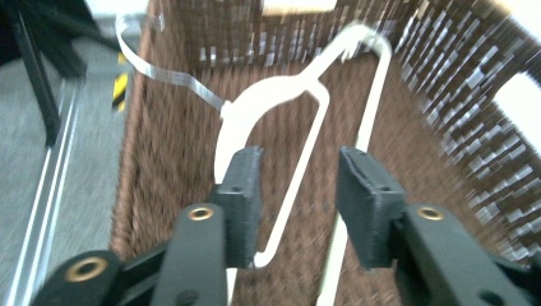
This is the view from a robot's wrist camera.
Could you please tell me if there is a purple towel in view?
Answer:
No, there isn't.
how far is it the spot at pixel (184,279) to the basket floor at pixel (414,148)
Answer in cm.
Answer:
27.4 centimetres.
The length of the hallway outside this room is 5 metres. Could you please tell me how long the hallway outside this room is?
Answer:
The hallway outside this room is 5 metres long.
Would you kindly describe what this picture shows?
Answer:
A dark two-fingered gripper is positioned over a brown woven basket with a white plastic hanger inside it.
Estimate depth: the spot at pixel (319,82). Answer in cm.
Answer:
31.4 centimetres.
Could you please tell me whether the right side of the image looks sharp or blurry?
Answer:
The right side of the image looks rather blurry.
